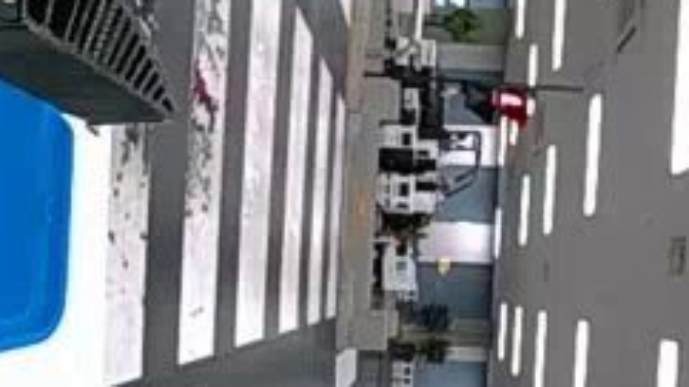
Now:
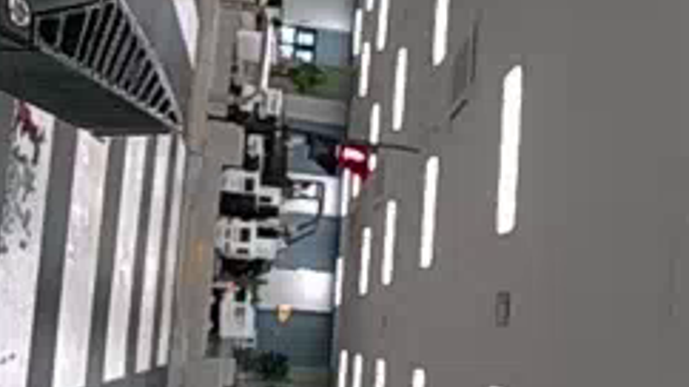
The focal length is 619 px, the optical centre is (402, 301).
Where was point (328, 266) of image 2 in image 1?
[487, 217]
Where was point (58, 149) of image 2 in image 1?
[230, 116]
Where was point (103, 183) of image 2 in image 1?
[272, 146]
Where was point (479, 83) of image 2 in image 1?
[650, 7]
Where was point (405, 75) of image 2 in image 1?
[565, 8]
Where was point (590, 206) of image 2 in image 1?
out of view
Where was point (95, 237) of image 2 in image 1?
[266, 198]
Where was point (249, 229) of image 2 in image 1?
[407, 183]
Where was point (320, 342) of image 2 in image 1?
[481, 294]
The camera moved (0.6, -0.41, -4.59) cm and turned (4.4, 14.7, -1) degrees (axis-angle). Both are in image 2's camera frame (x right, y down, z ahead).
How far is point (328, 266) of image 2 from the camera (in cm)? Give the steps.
Match in image 1: (487, 217)
Lens distortion: small
Without the rotation = (487, 217) rotated by (-4.4, -14.7, 1) degrees = (328, 265)
Disparity in y = 265 - 266 = -1 px, too small to triangulate
Estimated depth ≈ 1244.7 cm
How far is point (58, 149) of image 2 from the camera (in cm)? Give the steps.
Match in image 1: (230, 116)
Lens distortion: small
Without the rotation = (230, 116) rotated by (-4.4, -14.7, 1) degrees = (51, 145)
Disparity in x = 51 - 58 = -7 px, too small to triangulate
Estimated depth ≈ 279.1 cm
